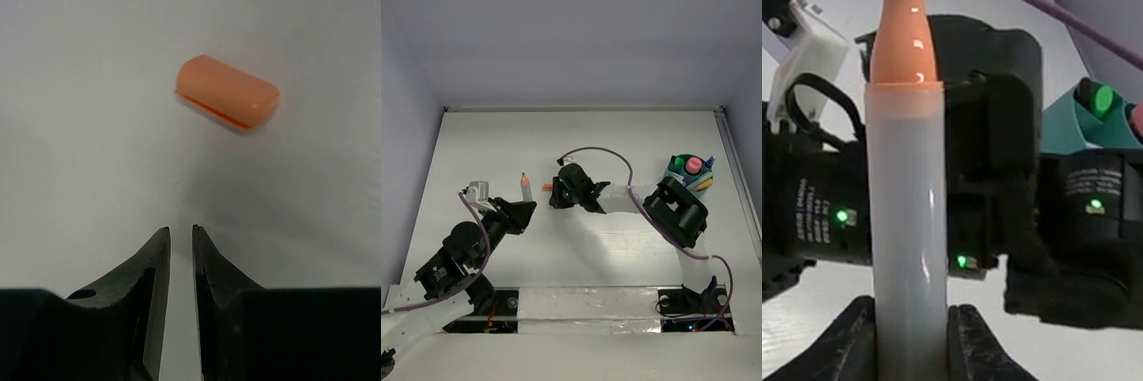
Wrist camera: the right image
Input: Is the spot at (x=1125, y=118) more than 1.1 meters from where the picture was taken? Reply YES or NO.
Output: NO
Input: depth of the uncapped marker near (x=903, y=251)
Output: It's 0.120 meters away.
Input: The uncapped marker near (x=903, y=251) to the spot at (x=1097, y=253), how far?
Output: My estimate is 0.173 meters.
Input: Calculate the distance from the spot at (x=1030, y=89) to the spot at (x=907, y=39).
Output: It comes to 0.136 meters.
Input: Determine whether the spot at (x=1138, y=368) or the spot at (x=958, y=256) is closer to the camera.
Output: That's the spot at (x=958, y=256).
